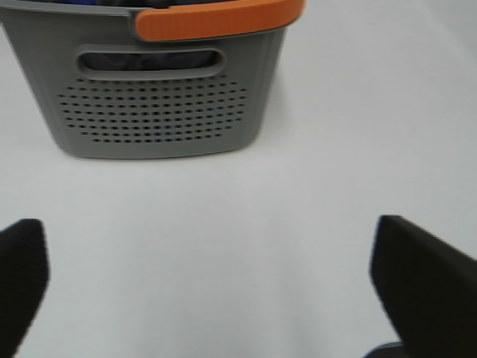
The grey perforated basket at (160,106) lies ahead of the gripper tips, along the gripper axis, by 0.262 meters.
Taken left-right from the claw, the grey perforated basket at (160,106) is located 0.041 meters left.
